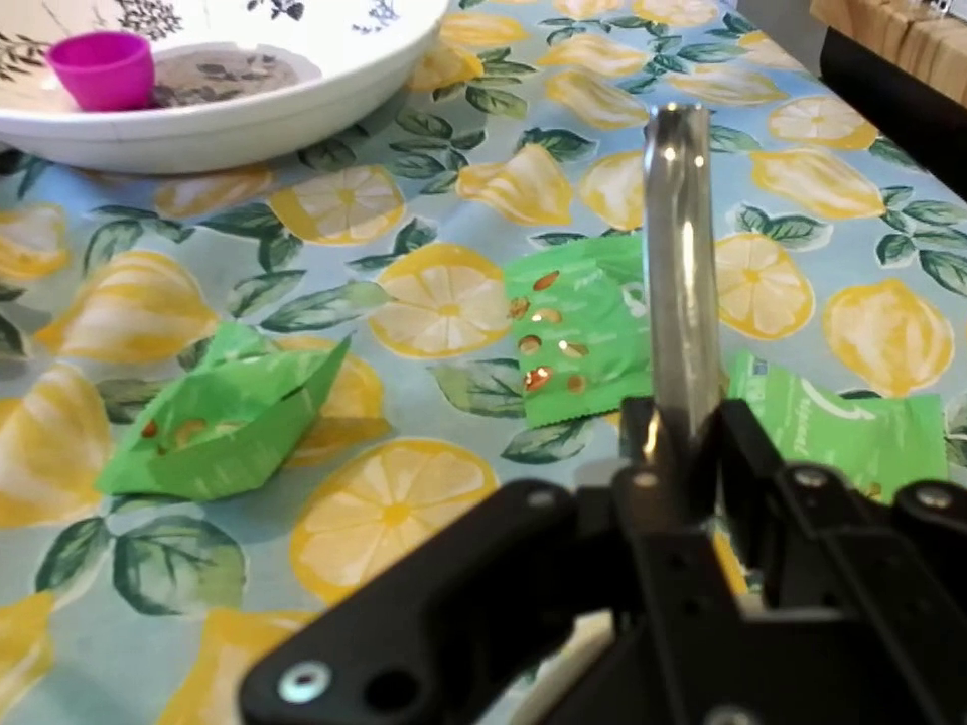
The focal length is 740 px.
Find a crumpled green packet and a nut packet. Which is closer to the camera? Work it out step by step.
Crumpled green packet: pixel (222, 418), depth ≈ 28.5 cm
Nut packet: pixel (574, 337), depth ≈ 33.8 cm
Depths: 28.5 < 33.8
Closer to the camera: crumpled green packet
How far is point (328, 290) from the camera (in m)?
0.37
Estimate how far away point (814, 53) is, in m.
0.60
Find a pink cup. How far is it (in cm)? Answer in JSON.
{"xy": [105, 73], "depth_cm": 44.6}
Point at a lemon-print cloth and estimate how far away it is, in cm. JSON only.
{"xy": [713, 86], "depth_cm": 55.3}
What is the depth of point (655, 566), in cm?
9.6
